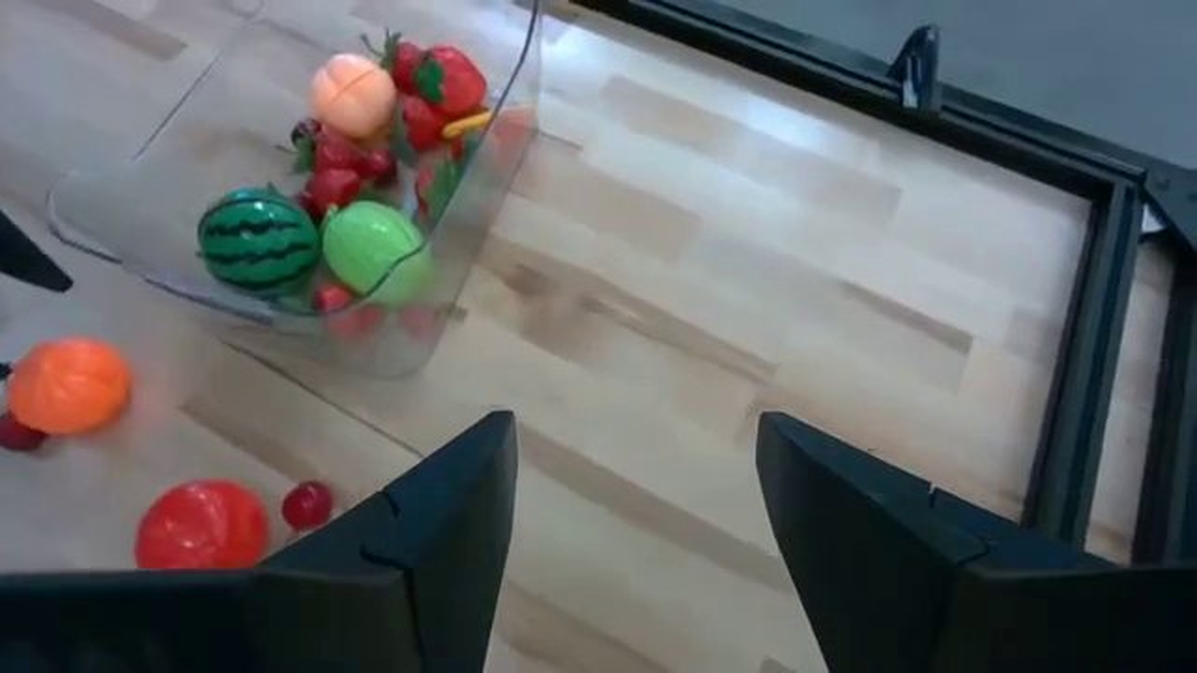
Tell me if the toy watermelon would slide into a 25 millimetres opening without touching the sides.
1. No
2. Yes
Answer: 1
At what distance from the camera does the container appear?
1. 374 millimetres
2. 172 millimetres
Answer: 1
